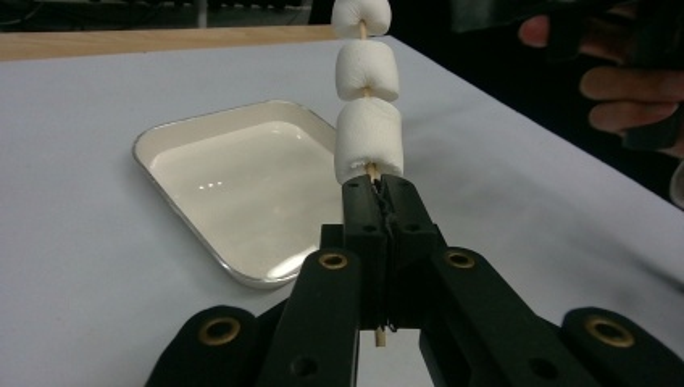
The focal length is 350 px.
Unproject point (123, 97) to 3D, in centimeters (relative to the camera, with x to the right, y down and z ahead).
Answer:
(-18.2, -8.0, 28.9)

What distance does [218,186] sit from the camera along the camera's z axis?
0.24 m

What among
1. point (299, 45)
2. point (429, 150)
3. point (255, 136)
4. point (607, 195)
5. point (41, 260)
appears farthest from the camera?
point (299, 45)

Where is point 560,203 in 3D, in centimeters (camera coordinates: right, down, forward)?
(22.0, 1.0, 35.0)

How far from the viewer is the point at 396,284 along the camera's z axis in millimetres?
81

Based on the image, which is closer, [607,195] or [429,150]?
[429,150]

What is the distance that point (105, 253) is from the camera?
18.8cm

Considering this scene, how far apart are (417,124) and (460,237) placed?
16.1 centimetres

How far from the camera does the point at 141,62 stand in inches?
13.13

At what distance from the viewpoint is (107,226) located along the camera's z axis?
20.0 cm

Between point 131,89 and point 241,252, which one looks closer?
point 241,252

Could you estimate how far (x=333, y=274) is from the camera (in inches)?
2.72

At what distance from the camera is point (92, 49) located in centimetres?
36.3

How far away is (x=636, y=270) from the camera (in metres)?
0.30

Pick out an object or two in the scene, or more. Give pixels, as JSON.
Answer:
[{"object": "tray", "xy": [194, 224]}, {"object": "skewer", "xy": [371, 171]}]

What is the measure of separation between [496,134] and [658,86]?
0.756 ft

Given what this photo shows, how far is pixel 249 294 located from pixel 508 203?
0.25 metres

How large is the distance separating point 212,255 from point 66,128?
16.2cm
